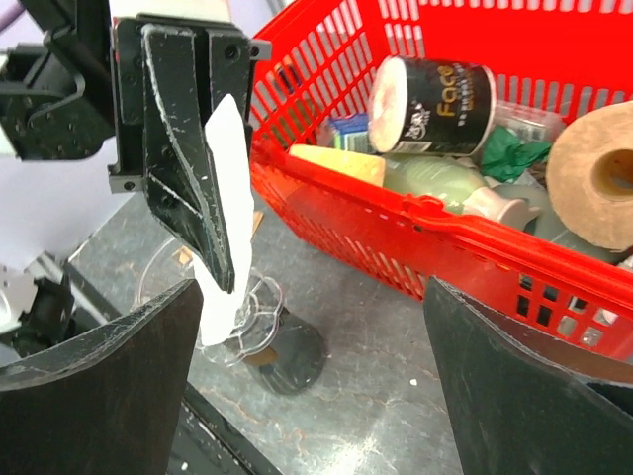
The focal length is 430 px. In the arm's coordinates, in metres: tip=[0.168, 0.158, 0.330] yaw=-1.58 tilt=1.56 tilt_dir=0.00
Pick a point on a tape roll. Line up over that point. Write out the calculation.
Tape roll: at (631, 173)
Going straight down, the gripper lands at: (432, 464)
Gap right in the picture ≈ 0.206 m
Gap up in the picture ≈ 0.171 m
Picture right, in the arm's axes = (cos(yaw), sin(yaw)) = (cos(-1.58), sin(-1.58)) = (-0.009, -1.000)
Picture up, in the arm's axes = (-sin(yaw), cos(yaw)) = (1.000, -0.009)
Move = gap right * picture right + gap up * picture up = 0.206 * (-0.009, -1.000) + 0.171 * (1.000, -0.009) = (0.169, -0.208) m
New position = tip + move = (0.168, 0.158) + (0.169, -0.208) = (0.337, -0.050) m
Length of the move = sqrt(0.169^2 + (-0.208)^2) = 0.268 m
Lined up before moving (within 0.02 m)? 0.268 >= 0.02, so no
